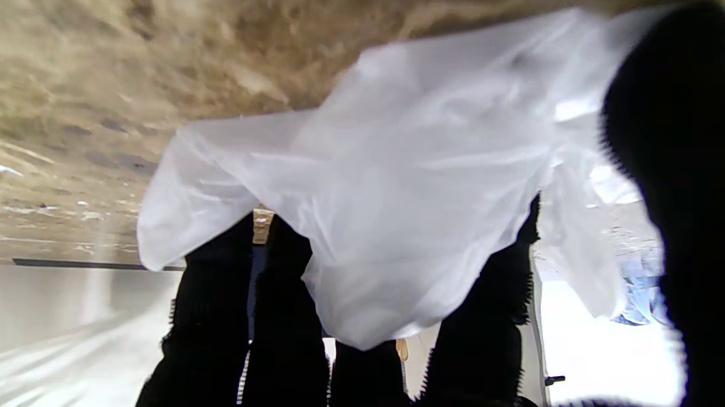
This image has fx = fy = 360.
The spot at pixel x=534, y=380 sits 1002 millimeters from the camera.
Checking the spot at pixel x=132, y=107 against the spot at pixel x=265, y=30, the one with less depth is the spot at pixel x=265, y=30.
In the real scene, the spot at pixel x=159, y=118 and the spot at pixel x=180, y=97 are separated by 16 millimeters, point to point.
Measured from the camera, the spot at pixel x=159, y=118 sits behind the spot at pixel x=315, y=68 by 24 millimeters.
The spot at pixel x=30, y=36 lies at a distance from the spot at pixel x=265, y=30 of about 45 millimeters.
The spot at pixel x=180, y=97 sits 85 millimeters from the camera.
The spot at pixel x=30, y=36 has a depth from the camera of 67 millimeters.
